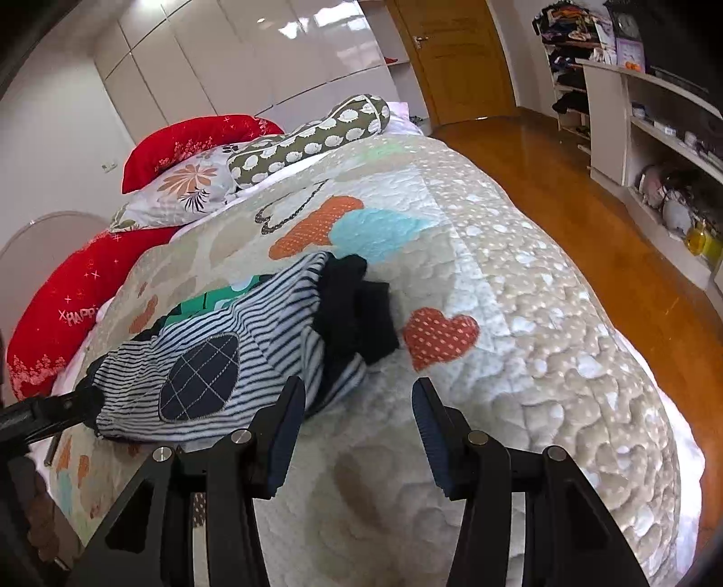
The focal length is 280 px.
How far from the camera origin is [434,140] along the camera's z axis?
1.399 feet

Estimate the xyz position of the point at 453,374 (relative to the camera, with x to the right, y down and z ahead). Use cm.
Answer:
(5.0, 3.3, 13.6)

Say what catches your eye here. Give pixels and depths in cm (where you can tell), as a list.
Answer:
- pants (217, 361): 19.6 cm
- door (456, 54)
- wooden floor (587, 198)

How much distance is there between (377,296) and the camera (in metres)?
0.165

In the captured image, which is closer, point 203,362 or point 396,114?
point 203,362

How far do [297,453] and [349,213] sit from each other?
0.739ft

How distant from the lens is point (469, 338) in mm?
147

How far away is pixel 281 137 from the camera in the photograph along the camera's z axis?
1.895 feet

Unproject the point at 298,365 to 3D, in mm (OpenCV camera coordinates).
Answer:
(-34, 31, 154)

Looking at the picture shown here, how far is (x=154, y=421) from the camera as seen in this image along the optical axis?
0.584 ft

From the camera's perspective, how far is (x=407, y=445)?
11.9 centimetres

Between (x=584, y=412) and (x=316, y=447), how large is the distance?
139 mm

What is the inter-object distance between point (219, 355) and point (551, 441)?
0.739ft

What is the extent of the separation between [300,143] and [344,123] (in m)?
0.109

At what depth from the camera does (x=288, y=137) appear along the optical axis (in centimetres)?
54.1

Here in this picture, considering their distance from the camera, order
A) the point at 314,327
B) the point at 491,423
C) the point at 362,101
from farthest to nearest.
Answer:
the point at 362,101, the point at 314,327, the point at 491,423

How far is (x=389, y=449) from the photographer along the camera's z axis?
121 mm

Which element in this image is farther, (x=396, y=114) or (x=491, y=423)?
(x=396, y=114)
